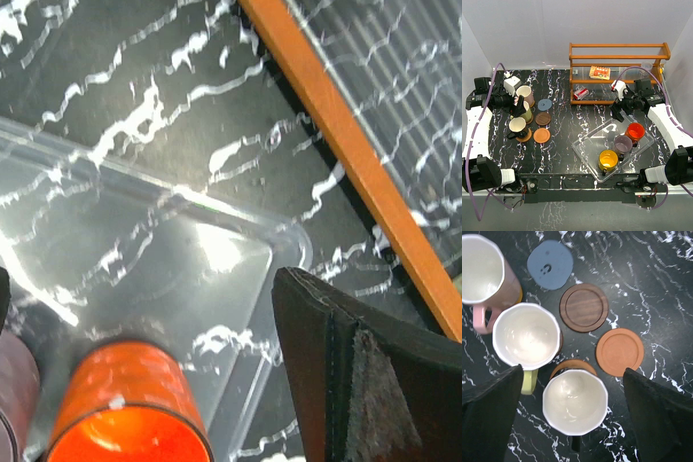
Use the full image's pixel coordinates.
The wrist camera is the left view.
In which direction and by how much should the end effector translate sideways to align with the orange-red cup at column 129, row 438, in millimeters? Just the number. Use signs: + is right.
-14

